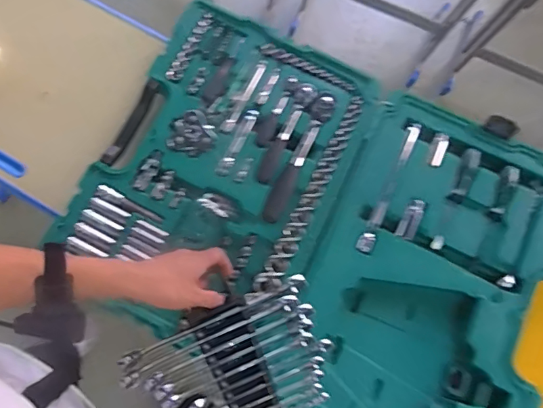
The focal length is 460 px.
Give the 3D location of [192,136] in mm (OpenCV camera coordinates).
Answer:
(-132, -110, 740)

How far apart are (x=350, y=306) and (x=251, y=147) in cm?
30.1

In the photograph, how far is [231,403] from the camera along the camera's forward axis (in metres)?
0.530

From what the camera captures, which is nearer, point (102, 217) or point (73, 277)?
point (73, 277)

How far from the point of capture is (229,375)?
0.538m

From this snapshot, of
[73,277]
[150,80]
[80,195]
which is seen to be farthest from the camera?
[150,80]

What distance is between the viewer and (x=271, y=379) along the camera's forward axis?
0.544 metres

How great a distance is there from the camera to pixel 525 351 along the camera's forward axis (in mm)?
1147

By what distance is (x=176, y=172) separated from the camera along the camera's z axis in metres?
0.728

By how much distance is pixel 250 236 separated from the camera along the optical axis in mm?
727

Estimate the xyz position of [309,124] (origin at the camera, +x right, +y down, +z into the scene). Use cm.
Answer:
(5.9, -13.3, 79.1)

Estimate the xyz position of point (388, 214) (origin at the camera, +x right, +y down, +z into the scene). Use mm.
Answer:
(181, 17, 778)

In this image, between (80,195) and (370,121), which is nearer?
(80,195)

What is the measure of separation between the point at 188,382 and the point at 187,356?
2.9cm

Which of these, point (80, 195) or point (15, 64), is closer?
point (80, 195)

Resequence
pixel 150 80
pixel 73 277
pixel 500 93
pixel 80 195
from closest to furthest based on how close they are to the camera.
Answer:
pixel 73 277, pixel 80 195, pixel 150 80, pixel 500 93

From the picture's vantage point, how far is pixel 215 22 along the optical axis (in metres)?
0.806

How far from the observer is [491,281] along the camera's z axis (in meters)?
0.785

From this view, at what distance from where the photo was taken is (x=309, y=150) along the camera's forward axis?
0.779m

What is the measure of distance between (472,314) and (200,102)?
54.3 centimetres

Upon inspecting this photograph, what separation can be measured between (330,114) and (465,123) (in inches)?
9.03

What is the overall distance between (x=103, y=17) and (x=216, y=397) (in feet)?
2.328

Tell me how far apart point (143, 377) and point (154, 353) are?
1.14 inches
